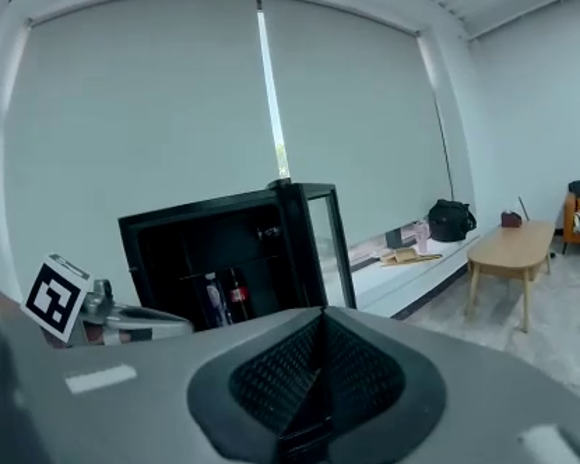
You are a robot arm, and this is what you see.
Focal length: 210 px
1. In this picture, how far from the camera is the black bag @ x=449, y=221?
Looks like 1.433m.
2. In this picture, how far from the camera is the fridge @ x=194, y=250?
Looks like 0.745m.
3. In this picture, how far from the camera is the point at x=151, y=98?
Looks like 0.961m.
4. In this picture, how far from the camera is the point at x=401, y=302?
Looks like 1.339m.
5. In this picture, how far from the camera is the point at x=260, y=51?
Looks like 1.088m.
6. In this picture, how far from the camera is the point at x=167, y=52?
Looks like 0.933m.
